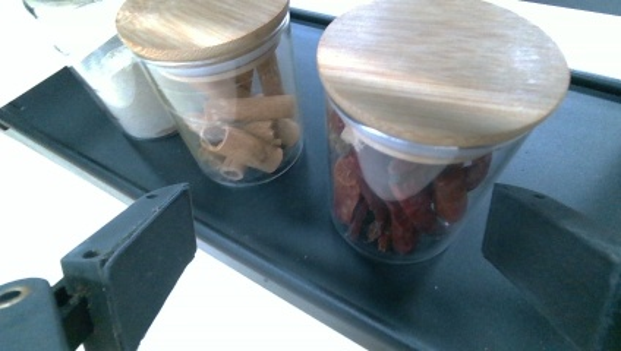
Please verify whether the lens is less than 10 cm from the white-powder jar located at <125, 91>. Yes or no? -> No
Please verify whether the lens is less than 8 cm from the cinnamon jar located at <223, 88>. Yes or no? -> No
Please verify whether the lens is less than 30 cm from the surface at <248, 62>. Yes or no? -> Yes
Please verify whether the lens is less than 5 cm from the surface at <328, 65>. Yes or no? -> No
Please verify whether the lens is less than 3.4 cm from the surface at <542, 73>. Yes or no? -> No
Please verify whether the lens is less than 5 cm from the surface at <523, 119>. Yes or no? -> No
What's farther from the viewpoint: the surface at <422, 136> or the surface at <109, 97>? -> The surface at <109, 97>
So how far away from us is the surface at <567, 331> in this picture (cm)? Roughly is fine. -> 7 cm
